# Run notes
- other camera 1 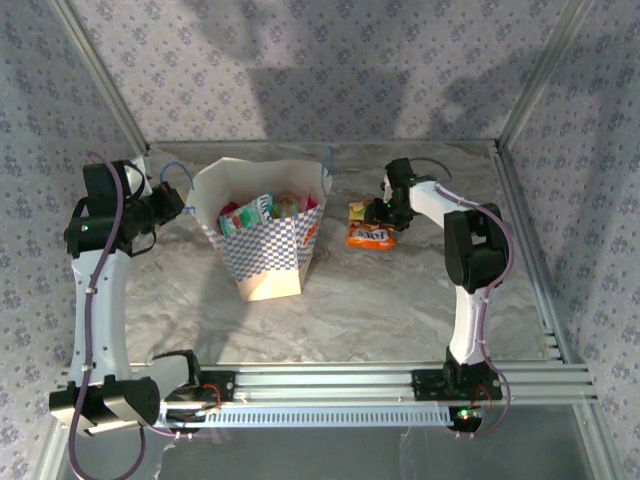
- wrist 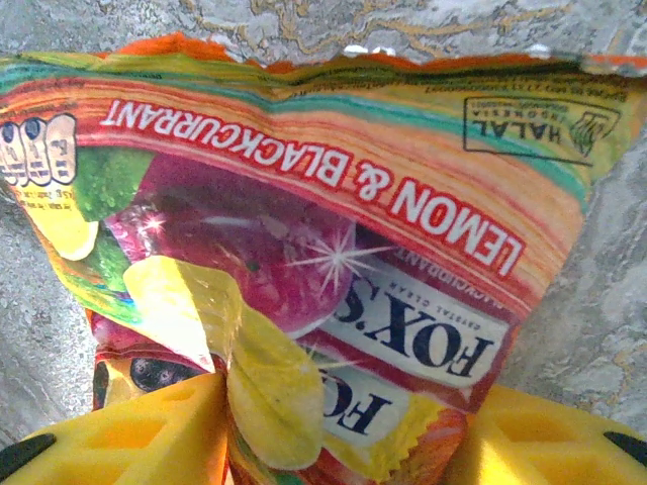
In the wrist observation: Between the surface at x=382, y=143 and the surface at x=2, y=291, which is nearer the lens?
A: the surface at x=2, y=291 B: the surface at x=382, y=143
B: the surface at x=382, y=143
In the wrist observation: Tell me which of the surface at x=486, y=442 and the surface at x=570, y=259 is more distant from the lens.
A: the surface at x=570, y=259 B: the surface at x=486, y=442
A: the surface at x=570, y=259
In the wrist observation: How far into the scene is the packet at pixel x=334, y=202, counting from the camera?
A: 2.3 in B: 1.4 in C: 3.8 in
A: 2.3 in
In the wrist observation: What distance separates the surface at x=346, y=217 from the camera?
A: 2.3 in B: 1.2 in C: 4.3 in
A: 2.3 in
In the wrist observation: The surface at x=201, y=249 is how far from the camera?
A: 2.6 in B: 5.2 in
A: 2.6 in
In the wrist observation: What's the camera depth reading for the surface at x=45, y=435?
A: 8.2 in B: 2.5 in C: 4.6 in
B: 2.5 in
